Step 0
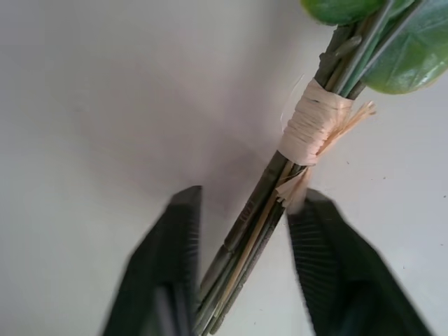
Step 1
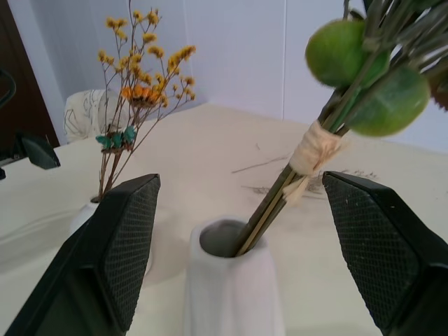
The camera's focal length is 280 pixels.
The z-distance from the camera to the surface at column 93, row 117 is 44 in.
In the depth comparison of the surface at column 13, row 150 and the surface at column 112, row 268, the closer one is the surface at column 112, row 268.
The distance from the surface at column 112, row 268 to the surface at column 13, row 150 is 10 in.
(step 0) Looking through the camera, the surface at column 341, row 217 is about 3 in away.
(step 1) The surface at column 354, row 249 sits 3 in from the camera.
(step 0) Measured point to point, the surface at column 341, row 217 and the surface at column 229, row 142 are 2 in apart.
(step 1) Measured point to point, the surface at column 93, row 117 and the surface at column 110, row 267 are 47 in apart.
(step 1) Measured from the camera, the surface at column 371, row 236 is 3 in away.
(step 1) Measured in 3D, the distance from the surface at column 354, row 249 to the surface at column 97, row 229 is 3 in.
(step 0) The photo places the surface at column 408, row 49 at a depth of 3 in.
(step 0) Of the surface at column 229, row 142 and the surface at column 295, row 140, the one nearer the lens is the surface at column 295, row 140.
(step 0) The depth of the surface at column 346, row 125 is 3 in.
